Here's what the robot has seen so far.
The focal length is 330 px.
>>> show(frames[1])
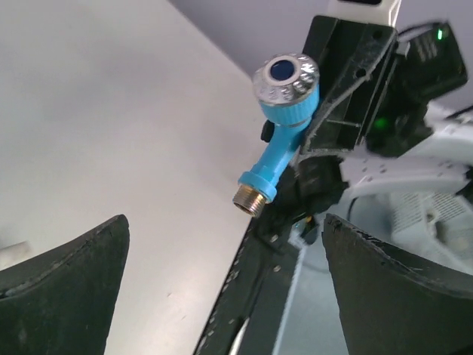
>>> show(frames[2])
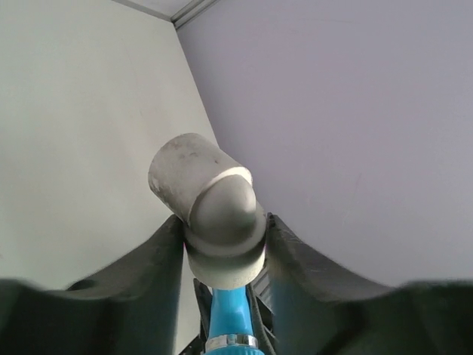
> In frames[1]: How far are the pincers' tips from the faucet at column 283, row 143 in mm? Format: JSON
{"estimate_mm": 90}
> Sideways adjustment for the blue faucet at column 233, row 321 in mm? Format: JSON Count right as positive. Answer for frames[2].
{"right_mm": 4}
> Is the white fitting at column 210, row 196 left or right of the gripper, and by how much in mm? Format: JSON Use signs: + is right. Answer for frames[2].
{"right_mm": -6}
